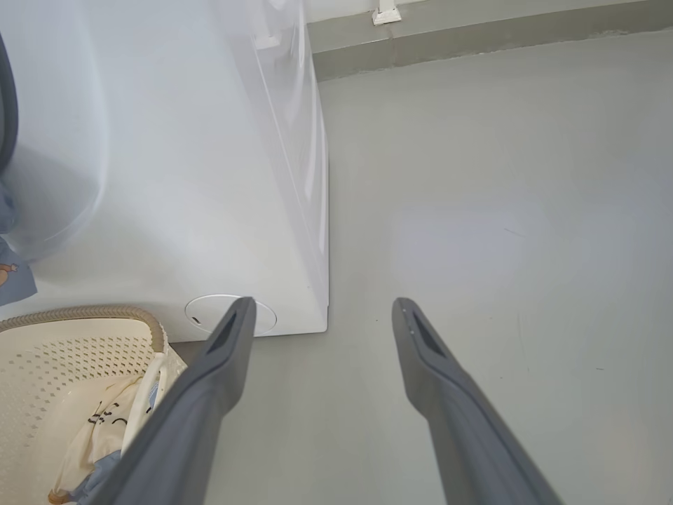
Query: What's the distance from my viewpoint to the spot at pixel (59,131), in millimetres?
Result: ~227 millimetres.
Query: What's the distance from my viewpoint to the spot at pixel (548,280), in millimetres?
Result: ~459 millimetres.
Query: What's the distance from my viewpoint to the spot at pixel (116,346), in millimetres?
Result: ~408 millimetres.
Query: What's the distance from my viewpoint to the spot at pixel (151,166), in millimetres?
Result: ~234 millimetres.
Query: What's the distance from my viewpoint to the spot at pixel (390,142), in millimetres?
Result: ~692 millimetres.
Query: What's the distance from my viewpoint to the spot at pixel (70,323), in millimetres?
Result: ~380 millimetres.
